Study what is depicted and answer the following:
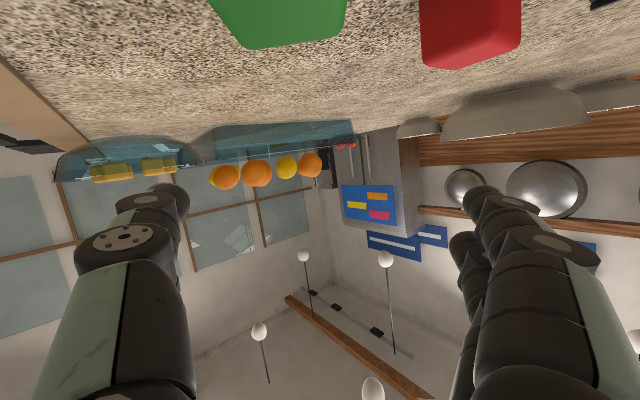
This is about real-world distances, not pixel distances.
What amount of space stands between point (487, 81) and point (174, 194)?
78.5 cm

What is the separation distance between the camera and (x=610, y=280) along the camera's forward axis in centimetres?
227.7

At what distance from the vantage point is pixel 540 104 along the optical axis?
0.71 metres

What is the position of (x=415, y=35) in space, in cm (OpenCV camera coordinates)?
(11.4, -19.6, 30.3)

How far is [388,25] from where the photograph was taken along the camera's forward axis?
0.878 feet

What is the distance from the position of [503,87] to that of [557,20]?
1.823 feet

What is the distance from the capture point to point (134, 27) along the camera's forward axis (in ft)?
0.68

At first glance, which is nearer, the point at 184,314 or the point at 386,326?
the point at 184,314

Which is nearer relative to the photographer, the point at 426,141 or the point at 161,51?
the point at 161,51

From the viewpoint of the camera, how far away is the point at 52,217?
3.05 meters

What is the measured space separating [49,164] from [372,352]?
4821mm

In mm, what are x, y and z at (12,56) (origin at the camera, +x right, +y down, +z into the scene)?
(-272, -127, 225)

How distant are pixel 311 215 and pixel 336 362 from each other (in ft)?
8.69

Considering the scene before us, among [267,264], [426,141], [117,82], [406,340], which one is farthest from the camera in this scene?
[267,264]

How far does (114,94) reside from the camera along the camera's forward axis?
358 millimetres

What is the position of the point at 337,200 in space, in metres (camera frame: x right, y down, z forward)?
(0.352, 0.010, 5.119)

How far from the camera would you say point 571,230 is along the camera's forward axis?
2261 millimetres

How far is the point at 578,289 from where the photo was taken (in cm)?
6.0

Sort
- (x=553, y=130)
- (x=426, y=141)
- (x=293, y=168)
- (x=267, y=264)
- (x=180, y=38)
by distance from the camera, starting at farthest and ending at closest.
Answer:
(x=267, y=264) > (x=426, y=141) > (x=553, y=130) > (x=293, y=168) > (x=180, y=38)

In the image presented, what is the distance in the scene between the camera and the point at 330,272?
5.90 m

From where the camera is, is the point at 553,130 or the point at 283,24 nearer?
the point at 283,24

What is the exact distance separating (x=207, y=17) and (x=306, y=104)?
0.42 m

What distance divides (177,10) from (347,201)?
3.88 m
